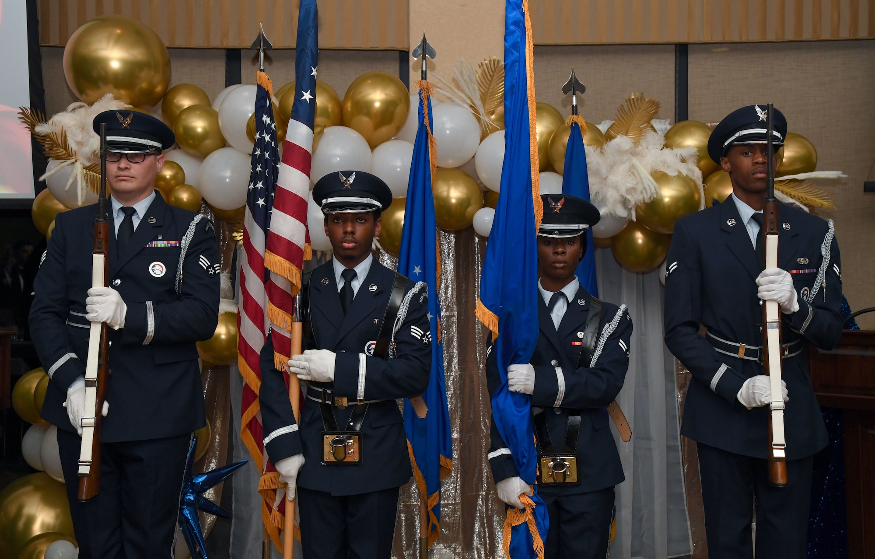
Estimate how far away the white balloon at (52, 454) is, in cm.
347.9
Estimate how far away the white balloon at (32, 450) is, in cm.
362.9
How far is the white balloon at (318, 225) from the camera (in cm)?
350.8
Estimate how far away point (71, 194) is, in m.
3.486
